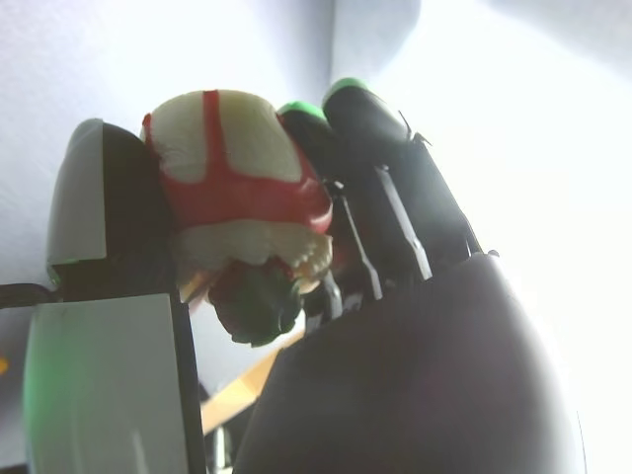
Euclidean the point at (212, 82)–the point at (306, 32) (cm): 9
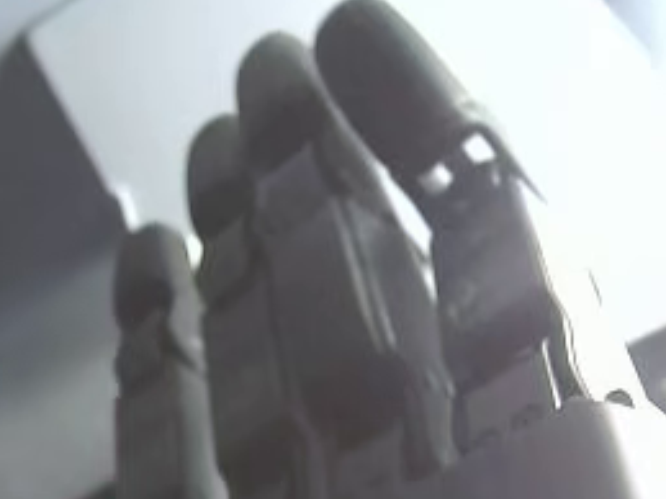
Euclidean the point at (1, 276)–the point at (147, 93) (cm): 17
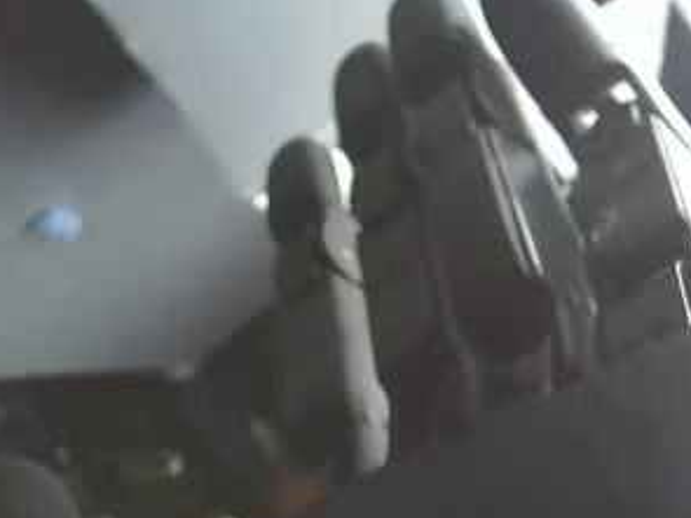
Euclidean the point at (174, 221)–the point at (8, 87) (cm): 23
